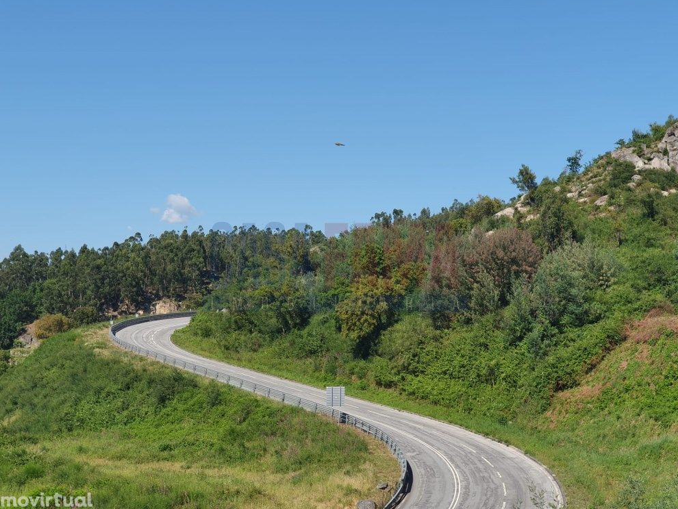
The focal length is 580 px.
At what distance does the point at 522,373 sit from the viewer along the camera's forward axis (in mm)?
48082

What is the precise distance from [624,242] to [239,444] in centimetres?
5002

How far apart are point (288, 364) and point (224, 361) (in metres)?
8.07

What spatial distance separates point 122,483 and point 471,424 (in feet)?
82.9

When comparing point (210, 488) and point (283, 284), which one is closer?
point (210, 488)

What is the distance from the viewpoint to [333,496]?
28838 mm

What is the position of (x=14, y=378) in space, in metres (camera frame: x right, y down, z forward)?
(-39.58, 15.15, 71.00)

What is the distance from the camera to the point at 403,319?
6281 centimetres

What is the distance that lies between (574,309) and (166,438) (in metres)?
35.4

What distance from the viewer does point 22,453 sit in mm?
35697

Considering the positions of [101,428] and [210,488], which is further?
[101,428]

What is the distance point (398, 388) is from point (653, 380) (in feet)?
72.9

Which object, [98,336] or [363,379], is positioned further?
[98,336]

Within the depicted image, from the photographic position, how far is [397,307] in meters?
64.0

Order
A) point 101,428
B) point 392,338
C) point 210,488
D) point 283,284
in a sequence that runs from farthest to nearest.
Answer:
point 283,284 → point 392,338 → point 101,428 → point 210,488

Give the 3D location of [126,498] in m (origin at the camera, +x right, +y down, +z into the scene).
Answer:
(-10.28, 11.79, 28.09)

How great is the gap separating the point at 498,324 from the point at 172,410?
101 feet

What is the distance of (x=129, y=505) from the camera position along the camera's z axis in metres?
27.4

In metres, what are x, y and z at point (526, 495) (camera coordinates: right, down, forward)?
(9.33, 12.02, 28.96)

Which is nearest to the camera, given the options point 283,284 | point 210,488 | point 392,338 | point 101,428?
point 210,488

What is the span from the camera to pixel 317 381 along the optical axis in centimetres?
5994

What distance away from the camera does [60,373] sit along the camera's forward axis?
64.4 meters

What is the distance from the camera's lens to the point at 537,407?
44293mm
